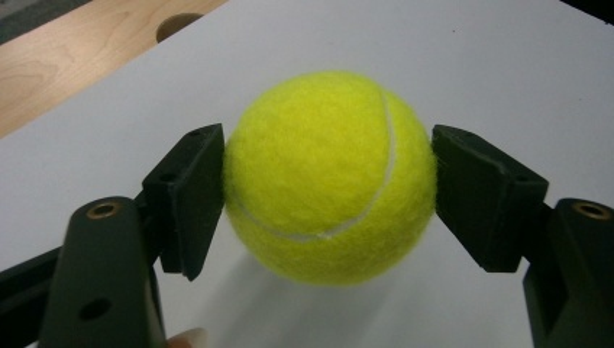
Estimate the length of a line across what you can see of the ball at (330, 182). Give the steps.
Real size ≈ 5.4 cm
Edges: (330, 71), (330, 283)
Size in pixels = 283 − 71 = 212 px
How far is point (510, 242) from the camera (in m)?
0.078
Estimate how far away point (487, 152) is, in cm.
8.3
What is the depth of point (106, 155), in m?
0.176
